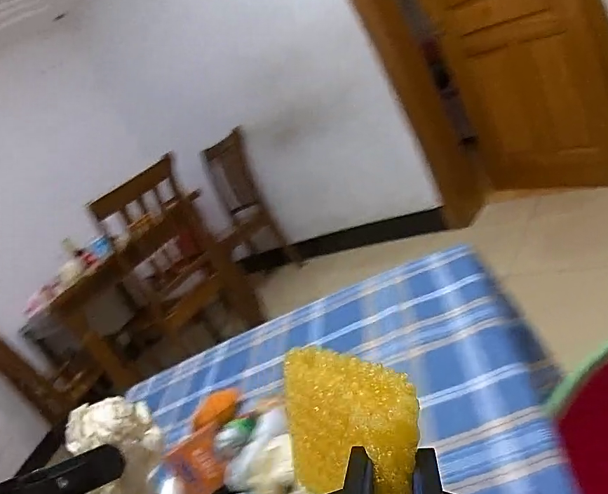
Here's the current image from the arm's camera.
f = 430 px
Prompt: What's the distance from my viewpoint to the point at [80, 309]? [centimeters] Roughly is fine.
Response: 147 centimeters

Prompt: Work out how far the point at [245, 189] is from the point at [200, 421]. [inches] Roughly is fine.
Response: 89 inches

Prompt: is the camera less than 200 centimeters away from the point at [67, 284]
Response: yep

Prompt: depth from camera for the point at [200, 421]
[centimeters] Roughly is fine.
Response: 39 centimeters

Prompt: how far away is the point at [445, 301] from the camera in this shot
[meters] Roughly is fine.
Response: 0.39 meters

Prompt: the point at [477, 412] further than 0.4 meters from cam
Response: nope

